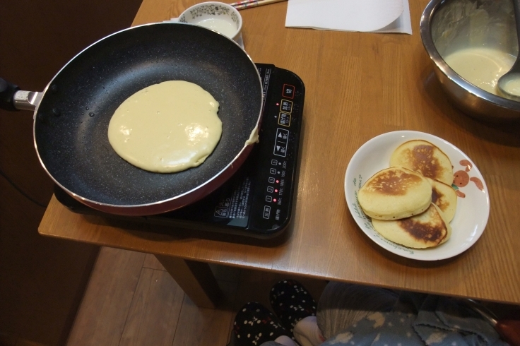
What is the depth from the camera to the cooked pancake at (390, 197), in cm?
53.5
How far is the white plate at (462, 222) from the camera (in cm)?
55.8
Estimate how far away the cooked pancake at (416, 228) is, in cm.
52.5
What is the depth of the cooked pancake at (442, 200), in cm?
55.3
